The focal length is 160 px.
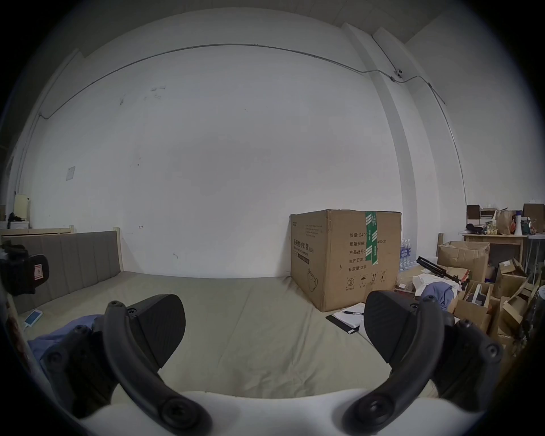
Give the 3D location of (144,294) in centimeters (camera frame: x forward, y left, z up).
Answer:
(68.5, 75.3, -44.8)

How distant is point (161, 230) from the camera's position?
3.612 feet

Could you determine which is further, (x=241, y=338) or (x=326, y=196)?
(x=326, y=196)

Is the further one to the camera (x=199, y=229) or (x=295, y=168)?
(x=295, y=168)

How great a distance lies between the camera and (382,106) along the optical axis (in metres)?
1.610

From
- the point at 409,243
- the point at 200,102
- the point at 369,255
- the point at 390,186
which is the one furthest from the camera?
the point at 390,186

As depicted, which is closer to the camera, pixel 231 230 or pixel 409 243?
pixel 231 230

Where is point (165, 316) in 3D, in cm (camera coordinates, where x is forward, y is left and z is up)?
(6.1, 5.5, -5.0)

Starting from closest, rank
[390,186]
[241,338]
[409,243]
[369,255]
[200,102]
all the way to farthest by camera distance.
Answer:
[241,338]
[369,255]
[200,102]
[409,243]
[390,186]

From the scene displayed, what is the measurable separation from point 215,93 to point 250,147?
0.732 metres

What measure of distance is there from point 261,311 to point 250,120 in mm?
1432

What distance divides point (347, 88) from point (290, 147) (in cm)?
135.6

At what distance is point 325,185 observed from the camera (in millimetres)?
1361

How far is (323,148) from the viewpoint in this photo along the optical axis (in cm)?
137.3

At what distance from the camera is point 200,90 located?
3.843 feet

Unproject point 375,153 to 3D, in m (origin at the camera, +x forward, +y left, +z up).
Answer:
(1.508, -1.173, 0.741)

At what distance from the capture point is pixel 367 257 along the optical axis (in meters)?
0.714

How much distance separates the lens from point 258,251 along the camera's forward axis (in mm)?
1241

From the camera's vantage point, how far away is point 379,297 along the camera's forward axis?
0.070 m

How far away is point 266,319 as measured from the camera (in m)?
0.621

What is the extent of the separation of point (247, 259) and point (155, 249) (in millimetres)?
776

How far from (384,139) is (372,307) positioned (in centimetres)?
226.7

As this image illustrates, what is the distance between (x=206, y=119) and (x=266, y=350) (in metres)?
1.626
